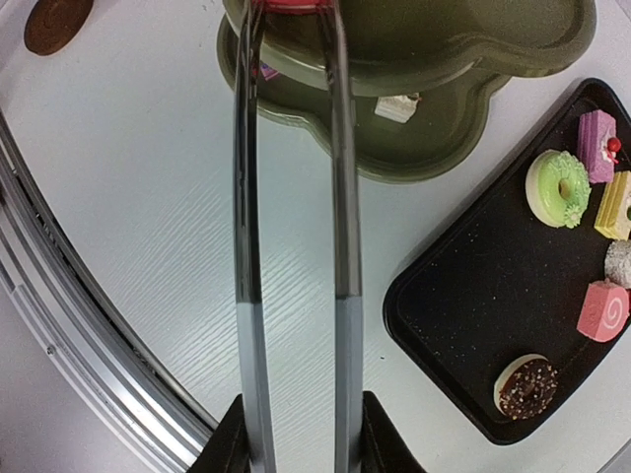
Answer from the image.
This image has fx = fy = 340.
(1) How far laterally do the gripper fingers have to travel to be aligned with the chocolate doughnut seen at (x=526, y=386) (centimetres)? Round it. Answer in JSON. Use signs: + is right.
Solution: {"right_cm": 21}
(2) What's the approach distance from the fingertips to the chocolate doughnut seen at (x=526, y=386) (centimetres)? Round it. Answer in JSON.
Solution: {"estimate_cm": 10}
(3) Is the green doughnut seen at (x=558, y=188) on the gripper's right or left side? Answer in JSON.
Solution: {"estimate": "right"}
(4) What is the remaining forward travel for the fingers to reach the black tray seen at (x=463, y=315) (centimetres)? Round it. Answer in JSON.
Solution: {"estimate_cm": 16}
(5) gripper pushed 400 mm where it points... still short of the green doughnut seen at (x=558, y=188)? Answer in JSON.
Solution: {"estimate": false}
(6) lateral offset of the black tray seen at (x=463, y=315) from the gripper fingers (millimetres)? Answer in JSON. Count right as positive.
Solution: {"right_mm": 143}
